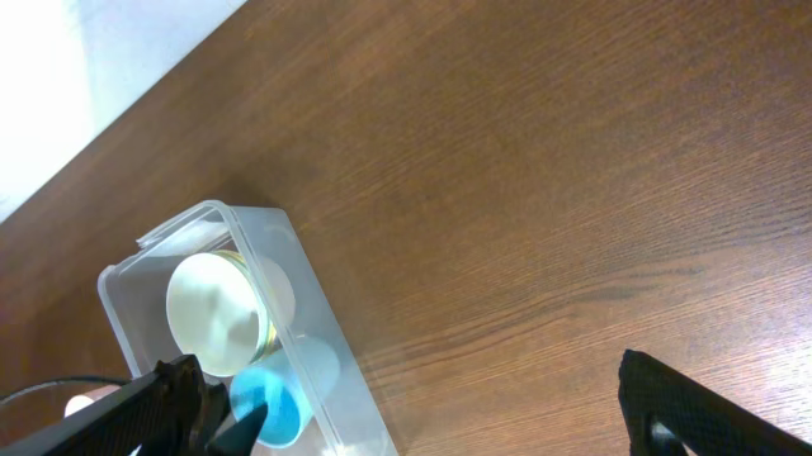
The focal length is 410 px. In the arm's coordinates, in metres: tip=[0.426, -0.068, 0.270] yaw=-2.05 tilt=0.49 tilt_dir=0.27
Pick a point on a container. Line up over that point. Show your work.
Container: at (136, 317)
Spot straight below the gripper: (514, 246)
Gap right in the picture ~ -0.362 m
Gap up in the picture ~ -0.083 m
Picture right, in the arm's axes = (cos(yaw), sin(yaw)) = (cos(-2.05), sin(-2.05)) = (-0.461, -0.887)
Picture up, in the arm's axes = (-sin(yaw), cos(yaw)) = (0.887, -0.461)
Move = gap right * picture right + gap up * picture up = -0.362 * (-0.461, -0.887) + (-0.083) * (0.887, -0.461) = (0.093, 0.359) m
New position = tip + move = (0.426, -0.068) + (0.093, 0.359) = (0.519, 0.291) m
Distance to move = sqrt(0.093**2 + 0.359**2) = 0.371 m
Lined up before moving (within 0.02 m)? 0.371 >= 0.02, so no
